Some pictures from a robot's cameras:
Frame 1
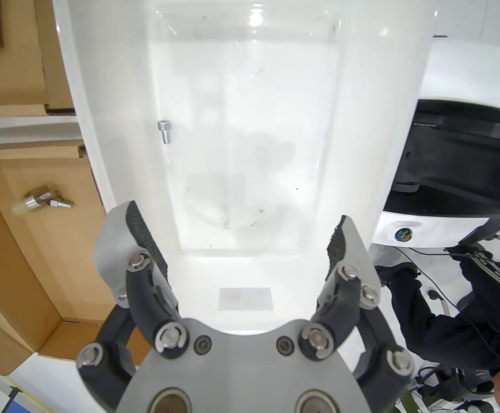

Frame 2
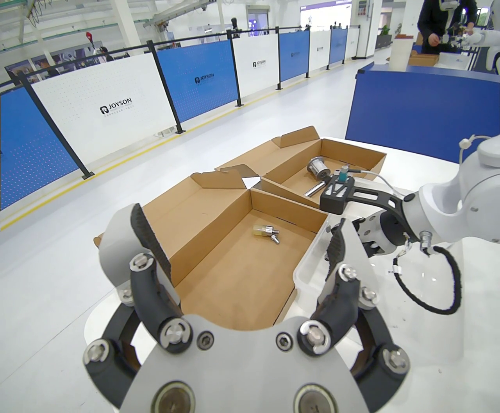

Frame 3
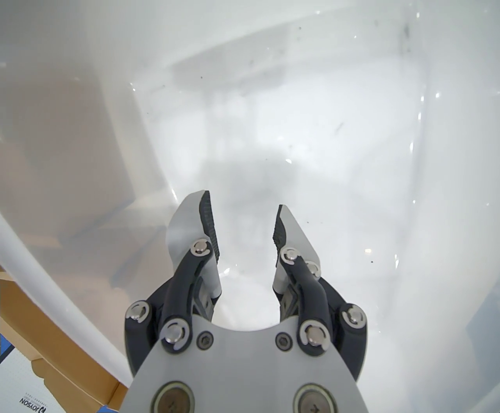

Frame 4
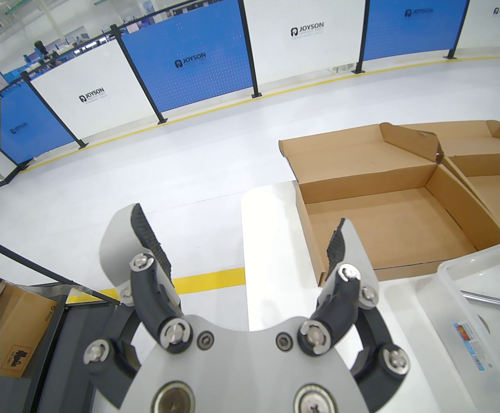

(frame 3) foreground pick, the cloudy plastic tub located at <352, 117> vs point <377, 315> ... cloudy plastic tub located at <352, 117>
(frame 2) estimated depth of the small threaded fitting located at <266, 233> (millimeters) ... 430
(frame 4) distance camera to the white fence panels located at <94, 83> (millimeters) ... 2372
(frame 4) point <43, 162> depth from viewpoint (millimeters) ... 2870
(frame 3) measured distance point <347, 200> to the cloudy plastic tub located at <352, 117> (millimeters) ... 54
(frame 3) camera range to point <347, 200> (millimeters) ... 131
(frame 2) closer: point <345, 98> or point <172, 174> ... point <172, 174>
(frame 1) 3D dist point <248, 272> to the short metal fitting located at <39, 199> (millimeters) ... 278
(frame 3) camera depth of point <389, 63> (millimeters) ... 94
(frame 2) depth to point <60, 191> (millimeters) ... 2097
